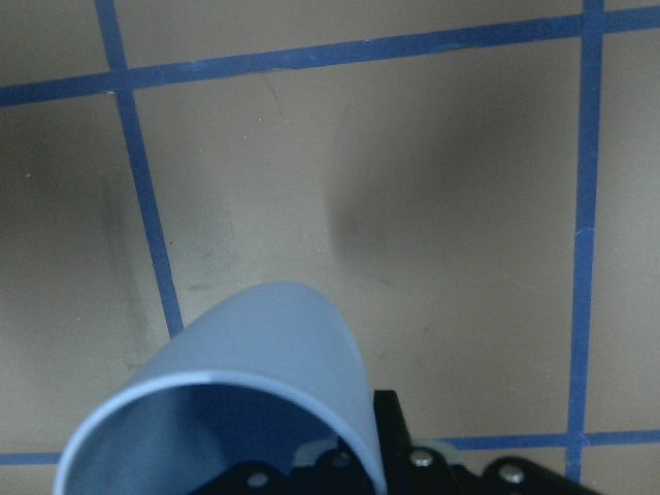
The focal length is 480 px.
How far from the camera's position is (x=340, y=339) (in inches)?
6.35

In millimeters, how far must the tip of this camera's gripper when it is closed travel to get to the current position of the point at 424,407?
149

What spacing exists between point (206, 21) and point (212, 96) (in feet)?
0.12

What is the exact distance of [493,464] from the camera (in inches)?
4.31

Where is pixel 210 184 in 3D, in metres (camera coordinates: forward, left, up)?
(0.262, 0.069, 0.033)

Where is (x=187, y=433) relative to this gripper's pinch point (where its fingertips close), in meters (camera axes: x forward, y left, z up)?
(0.006, 0.063, -0.006)

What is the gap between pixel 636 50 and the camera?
22.7cm

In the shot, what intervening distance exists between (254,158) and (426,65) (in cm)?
10.0

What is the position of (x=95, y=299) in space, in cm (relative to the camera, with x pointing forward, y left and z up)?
(28.9, 14.6, -3.4)

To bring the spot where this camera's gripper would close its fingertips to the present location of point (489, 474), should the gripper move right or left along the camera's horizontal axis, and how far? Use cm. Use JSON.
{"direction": "right", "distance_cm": 2.3}

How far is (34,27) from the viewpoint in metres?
0.24

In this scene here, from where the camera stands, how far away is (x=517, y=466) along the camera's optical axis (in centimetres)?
10.5

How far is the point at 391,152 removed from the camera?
0.25 metres

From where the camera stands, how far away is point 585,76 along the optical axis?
23.2 cm

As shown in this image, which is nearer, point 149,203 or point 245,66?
point 245,66

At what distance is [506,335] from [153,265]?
0.690 ft

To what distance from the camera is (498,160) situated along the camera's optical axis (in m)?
0.25

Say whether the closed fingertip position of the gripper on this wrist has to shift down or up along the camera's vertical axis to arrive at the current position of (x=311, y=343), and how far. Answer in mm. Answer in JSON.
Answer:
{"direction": "up", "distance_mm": 31}

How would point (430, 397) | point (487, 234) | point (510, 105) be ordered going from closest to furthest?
1. point (510, 105)
2. point (487, 234)
3. point (430, 397)

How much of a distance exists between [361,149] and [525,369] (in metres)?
0.16

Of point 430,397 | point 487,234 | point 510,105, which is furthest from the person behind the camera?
point 430,397

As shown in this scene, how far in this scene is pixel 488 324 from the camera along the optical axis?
0.28 meters

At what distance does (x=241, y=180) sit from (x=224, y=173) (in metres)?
0.01

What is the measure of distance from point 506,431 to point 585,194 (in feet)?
0.50

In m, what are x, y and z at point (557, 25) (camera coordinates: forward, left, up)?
(0.226, -0.105, 0.104)

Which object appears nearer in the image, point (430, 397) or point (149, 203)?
point (149, 203)
